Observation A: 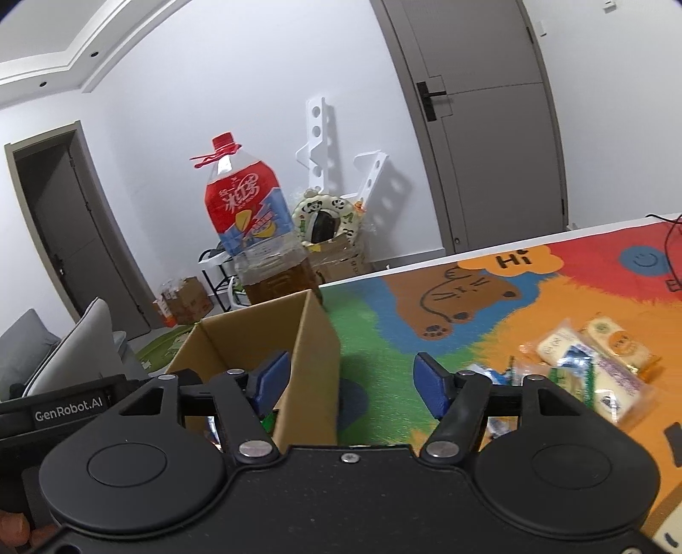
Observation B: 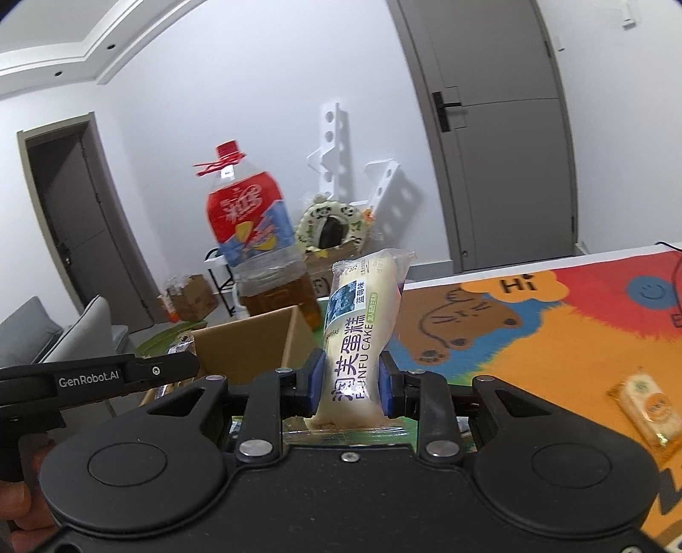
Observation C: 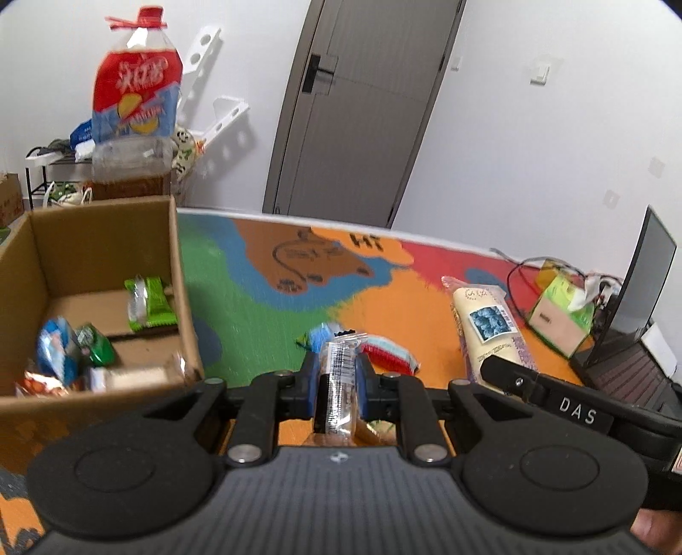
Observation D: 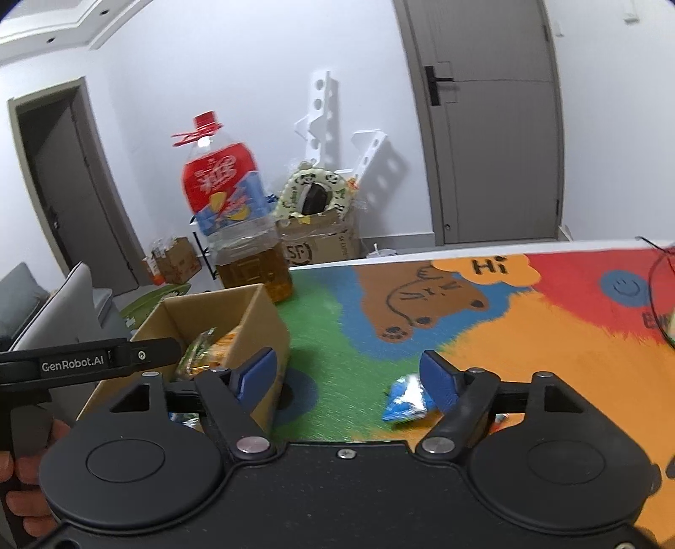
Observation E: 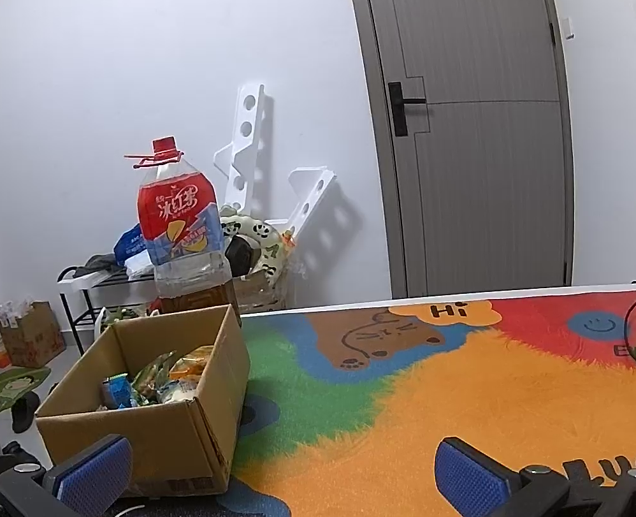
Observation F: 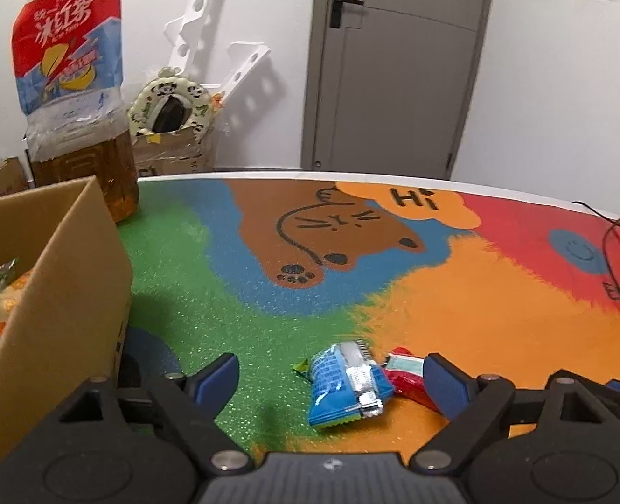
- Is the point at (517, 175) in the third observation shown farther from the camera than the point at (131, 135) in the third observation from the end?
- No
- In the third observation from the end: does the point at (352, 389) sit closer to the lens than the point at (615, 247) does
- Yes
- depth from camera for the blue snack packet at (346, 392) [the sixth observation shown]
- About 0.16 m
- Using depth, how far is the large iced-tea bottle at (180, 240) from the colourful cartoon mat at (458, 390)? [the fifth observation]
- About 0.38 m
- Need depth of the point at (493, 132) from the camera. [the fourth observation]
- About 1.48 m
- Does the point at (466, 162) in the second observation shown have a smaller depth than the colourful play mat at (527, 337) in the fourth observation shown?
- No
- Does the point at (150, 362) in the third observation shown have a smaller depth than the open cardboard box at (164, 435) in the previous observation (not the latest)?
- Yes
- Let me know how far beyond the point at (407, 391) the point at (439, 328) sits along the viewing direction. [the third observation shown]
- About 0.27 m
